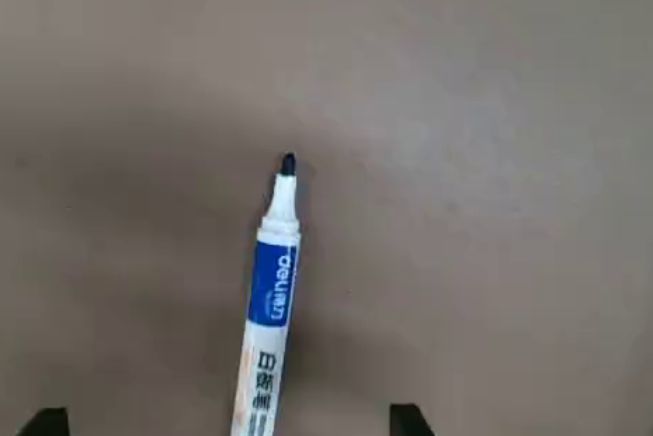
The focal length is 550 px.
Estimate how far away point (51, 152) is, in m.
0.193
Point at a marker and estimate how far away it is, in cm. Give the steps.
Location: (263, 356)
Edge pixels: (242, 340), (285, 346)
Size in the image = √((285 − 242)² + (346 − 340)²) = 43 px
Actual size ≈ 1.5 cm
Depth = focal length × actual size ÷ size in the image = 550 × 1.5 ÷ 43 = 19.2 cm
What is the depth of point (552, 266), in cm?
18.7
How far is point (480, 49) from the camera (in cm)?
17.9
